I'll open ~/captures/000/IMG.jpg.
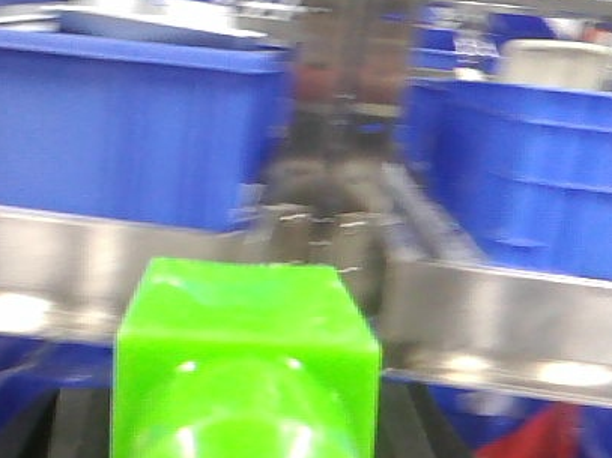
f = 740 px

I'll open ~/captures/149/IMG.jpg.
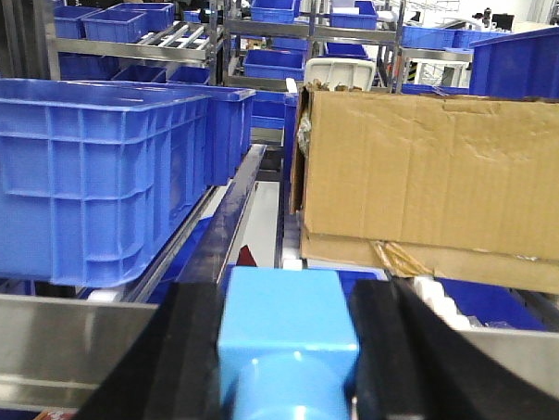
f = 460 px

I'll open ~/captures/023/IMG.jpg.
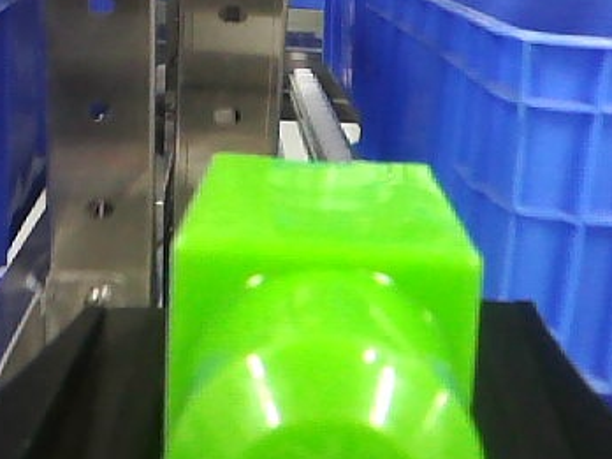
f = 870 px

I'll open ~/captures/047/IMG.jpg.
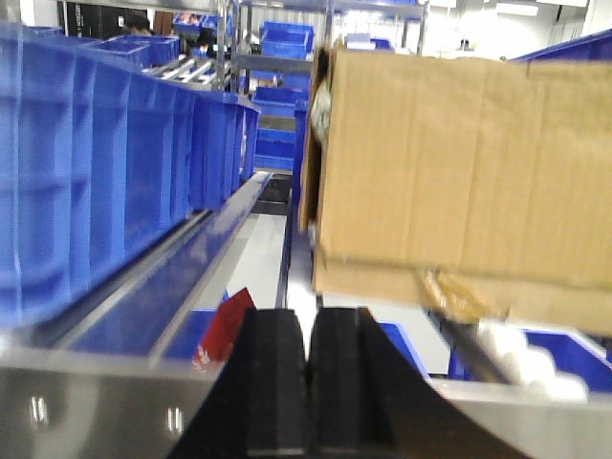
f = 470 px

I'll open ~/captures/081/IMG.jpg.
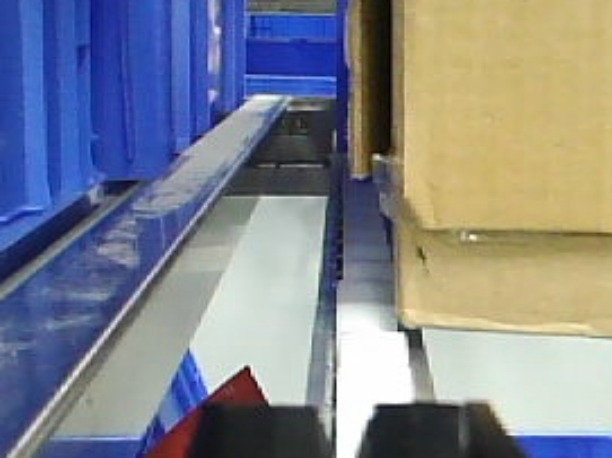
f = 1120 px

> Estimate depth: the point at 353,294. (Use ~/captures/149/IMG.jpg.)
The image puts the point at 353,294 at a depth of 0.108 m.
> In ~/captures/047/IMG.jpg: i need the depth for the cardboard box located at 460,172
The cardboard box located at 460,172 has a depth from the camera of 0.340 m.
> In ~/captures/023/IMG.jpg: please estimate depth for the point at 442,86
The estimated depth of the point at 442,86 from the camera is 0.452 m.
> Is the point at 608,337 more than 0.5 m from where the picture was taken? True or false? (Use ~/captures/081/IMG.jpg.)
False
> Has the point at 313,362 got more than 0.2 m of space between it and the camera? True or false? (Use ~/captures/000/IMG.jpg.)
False
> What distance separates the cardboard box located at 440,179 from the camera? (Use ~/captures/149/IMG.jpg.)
The image puts the cardboard box located at 440,179 at a depth of 0.474 m.
